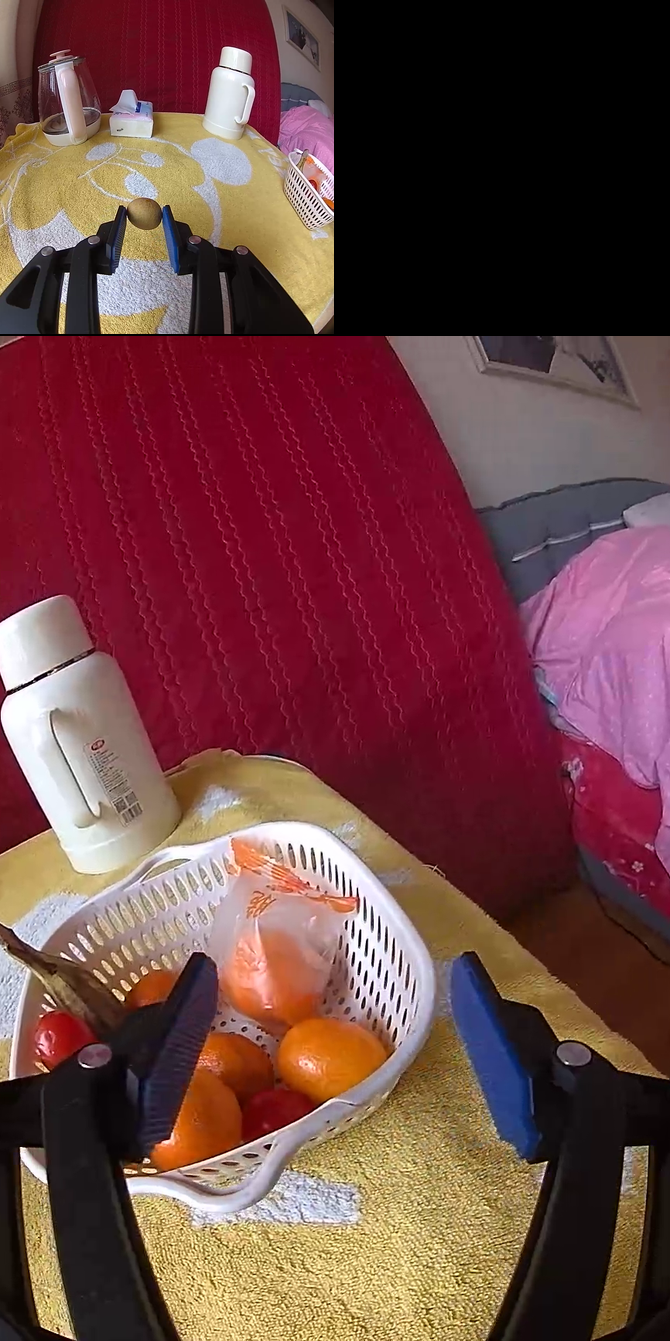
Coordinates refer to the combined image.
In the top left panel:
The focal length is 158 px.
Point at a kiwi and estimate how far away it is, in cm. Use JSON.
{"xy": [144, 213], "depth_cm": 11.6}
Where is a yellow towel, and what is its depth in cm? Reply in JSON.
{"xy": [68, 180], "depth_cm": 22.1}
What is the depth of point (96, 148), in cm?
29.8
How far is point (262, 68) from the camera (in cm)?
70.3
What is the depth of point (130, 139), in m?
0.333
